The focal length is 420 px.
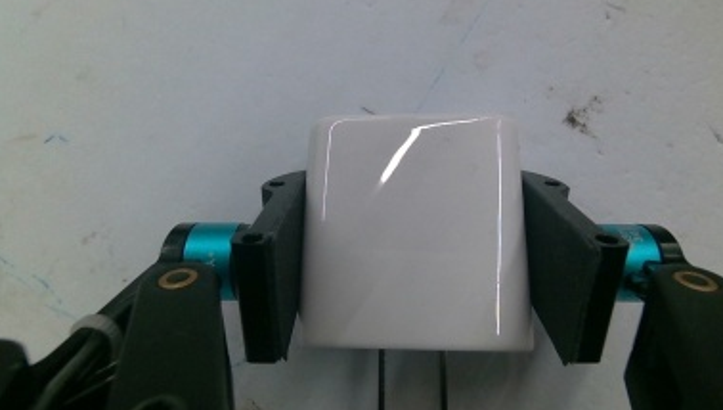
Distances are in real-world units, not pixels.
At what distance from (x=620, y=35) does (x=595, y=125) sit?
3.1 cm

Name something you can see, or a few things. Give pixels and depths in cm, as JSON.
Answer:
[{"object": "glossy white plug adapter", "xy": [412, 232], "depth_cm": 7.8}]

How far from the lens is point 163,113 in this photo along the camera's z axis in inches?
5.02

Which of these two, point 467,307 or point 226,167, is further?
point 226,167

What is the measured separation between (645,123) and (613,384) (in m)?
0.070

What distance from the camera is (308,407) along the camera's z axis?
103mm

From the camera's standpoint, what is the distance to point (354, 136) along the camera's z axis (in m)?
0.085

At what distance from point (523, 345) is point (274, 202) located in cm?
5.4

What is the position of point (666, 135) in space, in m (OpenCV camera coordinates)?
(0.085, -0.019, 0.112)

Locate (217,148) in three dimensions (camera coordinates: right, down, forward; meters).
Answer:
(-0.042, -0.017, 0.123)

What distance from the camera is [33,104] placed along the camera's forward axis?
0.435 ft

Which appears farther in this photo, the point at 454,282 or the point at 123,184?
the point at 123,184

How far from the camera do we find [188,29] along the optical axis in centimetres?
13.4

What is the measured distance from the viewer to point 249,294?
2.71 inches

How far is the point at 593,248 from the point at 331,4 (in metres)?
0.109

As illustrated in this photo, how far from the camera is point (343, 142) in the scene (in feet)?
0.278

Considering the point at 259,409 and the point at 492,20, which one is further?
the point at 492,20

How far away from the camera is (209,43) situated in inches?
5.22
